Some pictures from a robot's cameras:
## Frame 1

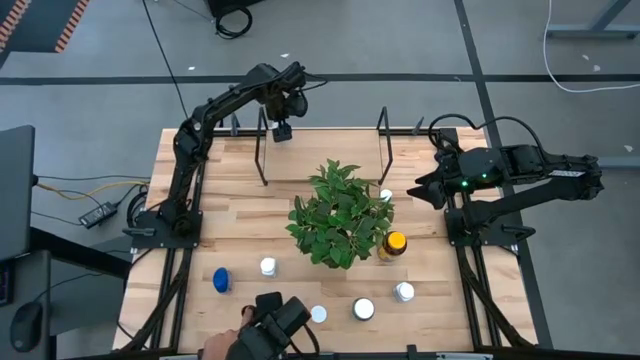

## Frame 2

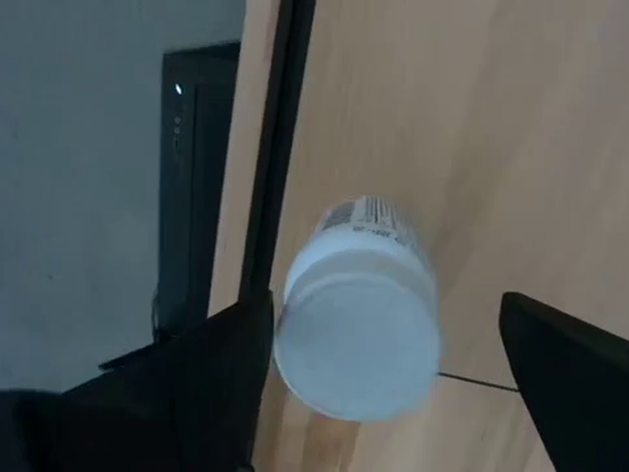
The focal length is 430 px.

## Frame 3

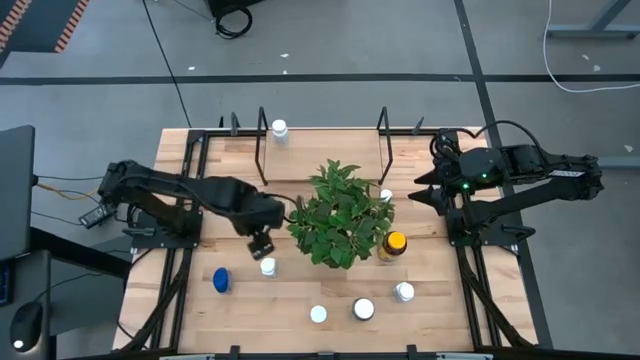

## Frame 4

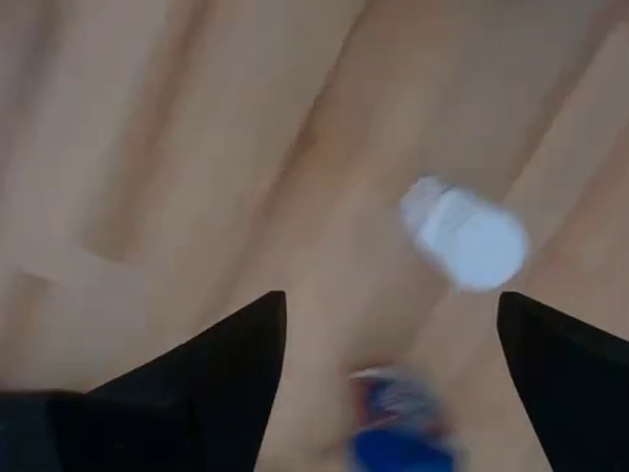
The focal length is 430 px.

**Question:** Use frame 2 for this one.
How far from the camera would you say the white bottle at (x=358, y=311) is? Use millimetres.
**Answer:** 104

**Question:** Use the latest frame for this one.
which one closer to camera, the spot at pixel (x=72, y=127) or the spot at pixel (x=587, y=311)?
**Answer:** spot at pixel (x=72, y=127)

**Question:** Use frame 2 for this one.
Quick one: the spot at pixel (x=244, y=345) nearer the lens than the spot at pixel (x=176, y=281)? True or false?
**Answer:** true

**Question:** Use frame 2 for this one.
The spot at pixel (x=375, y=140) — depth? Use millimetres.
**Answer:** 182

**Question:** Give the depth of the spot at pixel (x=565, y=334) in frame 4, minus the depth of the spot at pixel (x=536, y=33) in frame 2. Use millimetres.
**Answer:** -86

